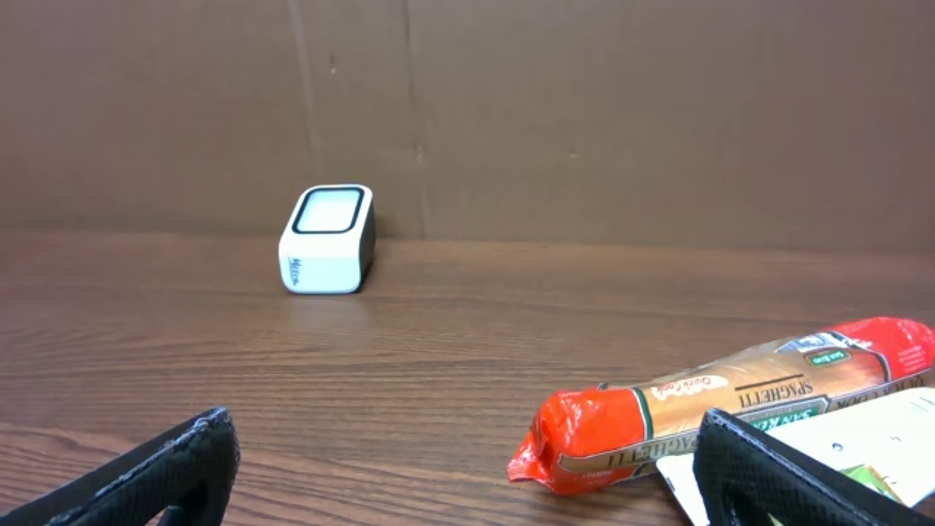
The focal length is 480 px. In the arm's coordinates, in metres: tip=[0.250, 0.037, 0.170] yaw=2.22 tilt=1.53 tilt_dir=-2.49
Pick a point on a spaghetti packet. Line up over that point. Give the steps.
Spaghetti packet: pixel (611, 425)
Spot straight below the gripper: below the image
Error right in the image: about 0.077 m
Error up in the image: about 0.124 m
Image right, in the arm's axes = (cos(yaw), sin(yaw)) = (cos(2.22), sin(2.22)) = (-0.605, 0.797)
Image up, in the arm's axes = (-sin(yaw), cos(yaw)) = (-0.797, -0.605)
Move = error right * image right + error up * image up = 0.077 * (-0.605, 0.797) + 0.124 * (-0.797, -0.605) = (-0.145, -0.014) m
Target = tip + move = (0.250, 0.037) + (-0.145, -0.014) = (0.105, 0.023) m
Length of the move = sqrt((-0.145)^2 + (-0.014)^2) = 0.146 m
Lined up before moving (within 0.02 m)? 0.146 >= 0.02, so no
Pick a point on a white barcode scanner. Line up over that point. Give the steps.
White barcode scanner: pixel (329, 234)
Spot straight below the gripper: below the image
Error right in the image: about -0.152 m
Error up in the image: about 0.403 m
Image right, in the arm's axes = (cos(yaw), sin(yaw)) = (cos(2.22), sin(2.22)) = (-0.605, 0.797)
Image up, in the arm's axes = (-sin(yaw), cos(yaw)) = (-0.797, -0.605)
Move = error right * image right + error up * image up = -0.152 * (-0.605, 0.797) + 0.403 * (-0.797, -0.605) = (-0.229, -0.365) m
Target = tip + move = (0.250, 0.037) + (-0.229, -0.365) = (0.021, -0.328) m
Length of the move = sqrt((-0.229)^2 + (-0.365)^2) = 0.431 m
Lined up before moving (within 0.02 m)? 0.431 >= 0.02, so no
